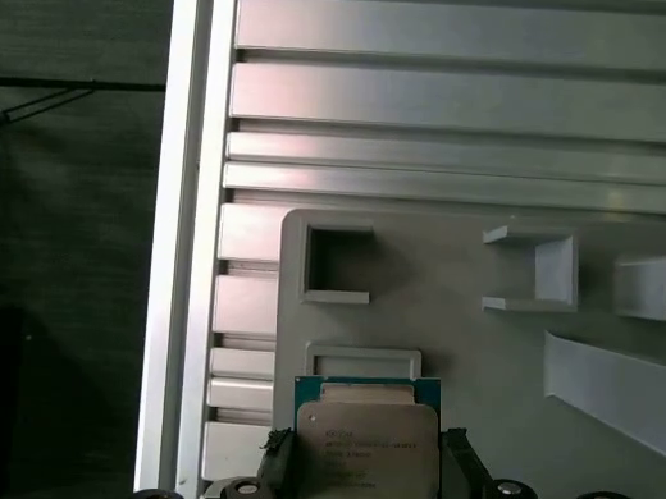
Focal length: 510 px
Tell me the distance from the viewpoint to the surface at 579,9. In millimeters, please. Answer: 279
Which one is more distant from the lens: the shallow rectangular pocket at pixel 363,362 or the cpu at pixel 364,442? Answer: shallow rectangular pocket
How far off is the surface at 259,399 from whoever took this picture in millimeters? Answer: 274
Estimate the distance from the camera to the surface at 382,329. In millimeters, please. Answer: 267
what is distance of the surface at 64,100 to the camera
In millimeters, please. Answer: 1081
